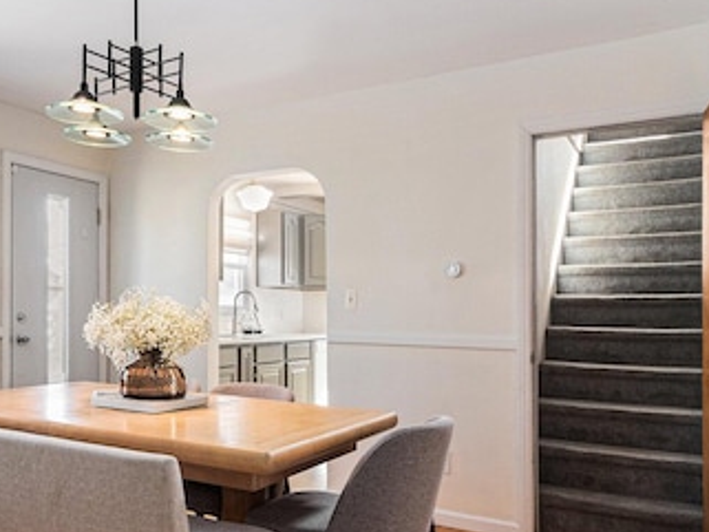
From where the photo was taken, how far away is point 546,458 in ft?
12.5

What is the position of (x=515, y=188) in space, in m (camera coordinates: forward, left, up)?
(3.67, -0.77, 0.37)

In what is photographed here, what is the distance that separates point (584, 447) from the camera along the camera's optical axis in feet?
12.5

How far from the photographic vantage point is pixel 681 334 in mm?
4058

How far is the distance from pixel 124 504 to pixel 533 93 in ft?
9.65

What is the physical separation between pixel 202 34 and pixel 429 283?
67.1 inches

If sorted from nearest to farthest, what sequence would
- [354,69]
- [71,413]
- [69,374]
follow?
1. [71,413]
2. [354,69]
3. [69,374]

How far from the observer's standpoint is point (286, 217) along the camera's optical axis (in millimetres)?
6518

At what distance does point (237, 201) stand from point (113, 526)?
16.0 feet

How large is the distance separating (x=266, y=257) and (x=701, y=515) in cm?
415

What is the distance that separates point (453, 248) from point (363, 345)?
74 cm

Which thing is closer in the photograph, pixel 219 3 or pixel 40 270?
pixel 219 3

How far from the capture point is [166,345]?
2381 mm

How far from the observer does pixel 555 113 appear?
143 inches

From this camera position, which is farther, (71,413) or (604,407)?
(604,407)

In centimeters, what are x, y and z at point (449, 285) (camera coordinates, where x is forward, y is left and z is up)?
(378, -48, -12)

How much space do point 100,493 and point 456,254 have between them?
259 centimetres

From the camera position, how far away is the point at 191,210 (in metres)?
4.60

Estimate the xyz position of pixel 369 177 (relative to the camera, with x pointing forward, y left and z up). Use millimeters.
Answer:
(4031, -64, 485)

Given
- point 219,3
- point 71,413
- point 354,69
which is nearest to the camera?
point 71,413

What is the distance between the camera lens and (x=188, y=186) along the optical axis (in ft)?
15.1

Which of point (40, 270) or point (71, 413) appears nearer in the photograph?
point (71, 413)

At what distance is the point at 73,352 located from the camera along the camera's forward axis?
4.52 metres
